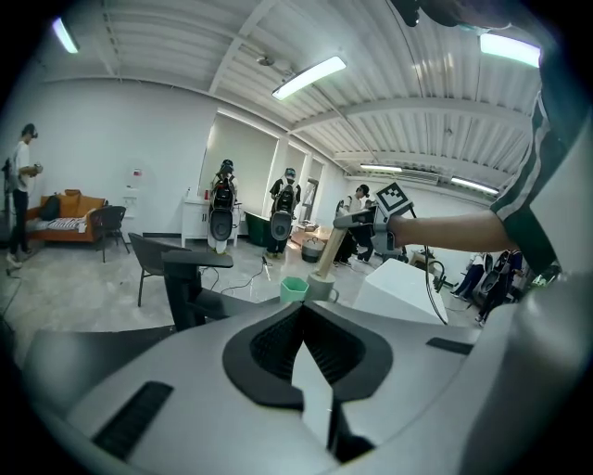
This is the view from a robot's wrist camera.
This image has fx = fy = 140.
Determine whether the point at x=190, y=279 is located at a distance greater than 0.29 feet from the camera. Answer: Yep.
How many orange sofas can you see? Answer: Just one.
How far away from the viewer does pixel x=301, y=165 sit? Report lengths in feet. Roughly is fine. Answer: 13
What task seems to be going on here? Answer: Someone seems to be handling a long tan object at a grey mug with a hand-held device.
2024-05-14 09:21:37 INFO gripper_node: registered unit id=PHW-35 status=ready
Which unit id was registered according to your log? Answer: The registered unit id is PHW-35.
Camera distance of pixel x=374, y=214? Report lengths in feet. Roughly is fine. Answer: 1
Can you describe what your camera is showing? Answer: A fisheye view over a grey and black gripper shows a bright white room with several people wearing gear, an orange sofa, dark chairs, a green cup and a grey mug.
